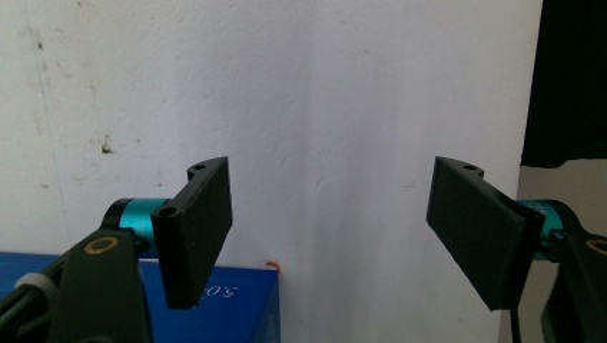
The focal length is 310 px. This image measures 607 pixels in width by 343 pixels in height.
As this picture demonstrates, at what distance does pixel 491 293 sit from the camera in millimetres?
77

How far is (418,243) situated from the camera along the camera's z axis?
0.19m

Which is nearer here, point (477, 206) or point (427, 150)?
point (477, 206)

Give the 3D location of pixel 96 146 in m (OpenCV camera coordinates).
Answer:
(-0.139, -0.017, 0.207)

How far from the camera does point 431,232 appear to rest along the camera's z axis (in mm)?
192

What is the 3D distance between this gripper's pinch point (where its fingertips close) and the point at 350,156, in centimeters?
7.9

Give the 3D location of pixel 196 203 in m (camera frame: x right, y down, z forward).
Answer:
(-0.028, 0.008, 0.082)

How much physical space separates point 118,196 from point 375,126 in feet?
0.58

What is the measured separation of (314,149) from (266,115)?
1.40 inches

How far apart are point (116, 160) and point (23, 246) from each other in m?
0.11

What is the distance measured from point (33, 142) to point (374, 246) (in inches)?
9.49

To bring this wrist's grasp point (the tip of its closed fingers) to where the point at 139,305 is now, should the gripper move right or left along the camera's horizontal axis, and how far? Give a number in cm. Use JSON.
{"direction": "left", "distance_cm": 3.8}

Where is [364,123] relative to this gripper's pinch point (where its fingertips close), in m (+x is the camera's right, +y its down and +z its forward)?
(0.026, -0.036, 0.070)

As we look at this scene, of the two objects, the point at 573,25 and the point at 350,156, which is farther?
the point at 573,25

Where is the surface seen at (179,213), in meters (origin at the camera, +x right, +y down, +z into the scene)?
(-0.029, 0.010, 0.073)

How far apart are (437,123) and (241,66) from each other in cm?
12.0

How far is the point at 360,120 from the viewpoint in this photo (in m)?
0.18

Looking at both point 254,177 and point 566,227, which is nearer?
point 566,227

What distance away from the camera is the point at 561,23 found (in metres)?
0.25

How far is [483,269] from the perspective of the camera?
0.08m

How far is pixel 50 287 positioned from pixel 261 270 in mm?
151

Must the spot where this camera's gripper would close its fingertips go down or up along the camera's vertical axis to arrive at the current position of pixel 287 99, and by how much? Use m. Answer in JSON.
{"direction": "up", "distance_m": 0.051}

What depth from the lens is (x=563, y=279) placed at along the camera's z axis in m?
0.07

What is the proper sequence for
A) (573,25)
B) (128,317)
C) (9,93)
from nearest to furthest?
(128,317)
(9,93)
(573,25)

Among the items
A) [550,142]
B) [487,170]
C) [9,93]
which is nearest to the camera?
[487,170]

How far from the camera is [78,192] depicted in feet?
0.71

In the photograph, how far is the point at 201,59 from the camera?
187 mm
